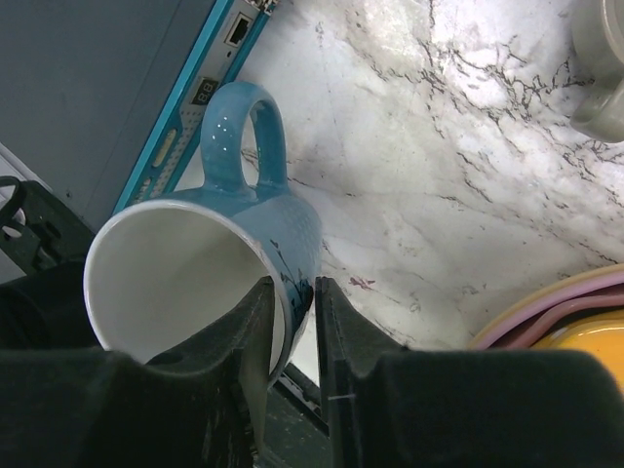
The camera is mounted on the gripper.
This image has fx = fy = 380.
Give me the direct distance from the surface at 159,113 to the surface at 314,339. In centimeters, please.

15.7 centimeters.

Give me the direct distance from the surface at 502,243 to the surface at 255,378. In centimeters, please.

14.9 centimeters.

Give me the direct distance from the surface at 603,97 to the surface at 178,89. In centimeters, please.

17.6 centimeters.

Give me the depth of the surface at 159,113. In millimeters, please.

189 millimeters.

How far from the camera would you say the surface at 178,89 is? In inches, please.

7.2 inches.

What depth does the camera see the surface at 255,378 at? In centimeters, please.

9.8 centimeters.

